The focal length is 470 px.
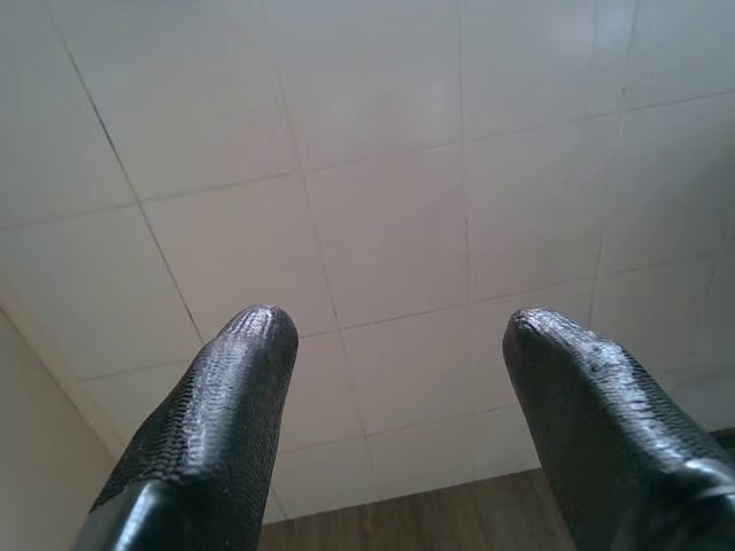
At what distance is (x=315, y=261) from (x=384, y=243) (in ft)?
0.311

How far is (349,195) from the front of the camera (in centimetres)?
58.2

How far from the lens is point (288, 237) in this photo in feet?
1.981

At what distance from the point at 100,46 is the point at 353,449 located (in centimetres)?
71.7

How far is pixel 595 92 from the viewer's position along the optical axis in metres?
0.549

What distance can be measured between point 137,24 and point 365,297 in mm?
417

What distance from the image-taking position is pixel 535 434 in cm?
9.3

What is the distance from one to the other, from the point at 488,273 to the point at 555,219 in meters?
0.117

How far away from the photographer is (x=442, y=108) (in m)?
0.536

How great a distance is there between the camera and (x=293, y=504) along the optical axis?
93.2 cm

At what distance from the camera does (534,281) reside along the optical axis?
70.2 centimetres

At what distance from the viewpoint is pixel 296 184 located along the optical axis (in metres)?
0.564

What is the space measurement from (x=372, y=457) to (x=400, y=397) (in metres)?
0.158

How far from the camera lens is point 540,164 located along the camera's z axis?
0.592 meters

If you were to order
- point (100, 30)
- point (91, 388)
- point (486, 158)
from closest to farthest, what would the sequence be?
point (100, 30) → point (486, 158) → point (91, 388)

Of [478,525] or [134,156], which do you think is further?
[478,525]

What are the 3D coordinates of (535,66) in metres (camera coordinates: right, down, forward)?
(0.185, -0.237, 0.523)

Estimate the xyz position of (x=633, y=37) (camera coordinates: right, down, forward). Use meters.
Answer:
(0.293, -0.268, 0.520)

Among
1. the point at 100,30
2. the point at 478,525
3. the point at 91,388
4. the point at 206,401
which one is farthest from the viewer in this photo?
the point at 478,525

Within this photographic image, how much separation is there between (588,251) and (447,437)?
42.9 centimetres

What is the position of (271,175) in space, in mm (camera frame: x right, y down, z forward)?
(-117, -121, 554)

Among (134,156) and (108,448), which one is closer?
(134,156)
